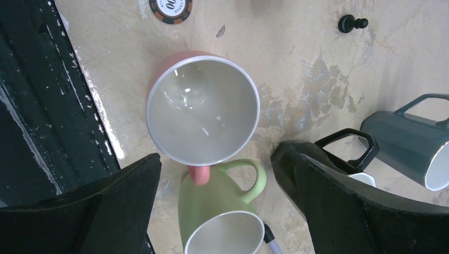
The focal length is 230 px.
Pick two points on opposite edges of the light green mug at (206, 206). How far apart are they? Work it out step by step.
Physical size ≈ 8.0 cm
Endpoints: (178, 206), (253, 206)
Apparent size = 253 − 178 = 75 px
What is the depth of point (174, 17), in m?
0.220
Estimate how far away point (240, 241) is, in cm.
25.1
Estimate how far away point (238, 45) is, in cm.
25.2
